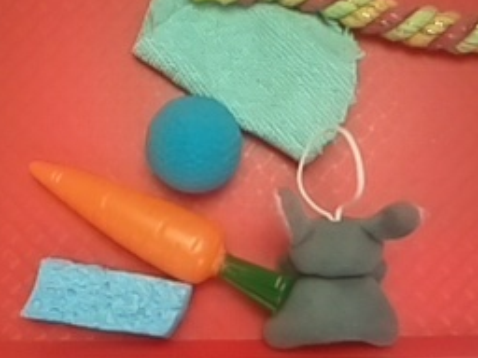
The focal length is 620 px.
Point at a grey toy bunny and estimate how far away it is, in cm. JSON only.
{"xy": [337, 275], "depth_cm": 25.5}
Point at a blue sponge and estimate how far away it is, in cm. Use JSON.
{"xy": [107, 299], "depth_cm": 26.9}
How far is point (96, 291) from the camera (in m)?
0.269
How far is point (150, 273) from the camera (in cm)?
28.1
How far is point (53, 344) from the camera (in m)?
0.277
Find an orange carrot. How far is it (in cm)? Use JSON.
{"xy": [127, 220], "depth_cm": 27.2}
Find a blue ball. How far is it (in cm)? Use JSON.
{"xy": [195, 144], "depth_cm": 25.6}
